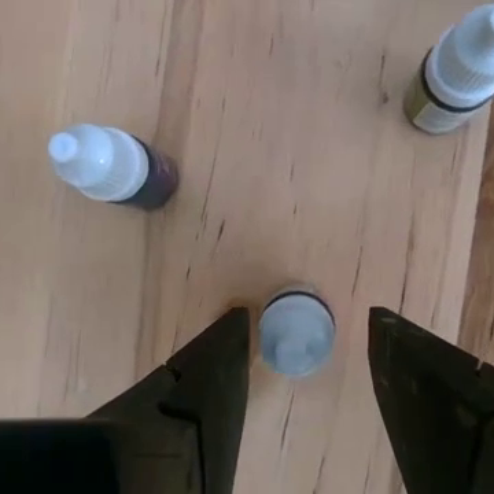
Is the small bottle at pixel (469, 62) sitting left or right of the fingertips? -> Right for the small bottle at pixel (469, 62).
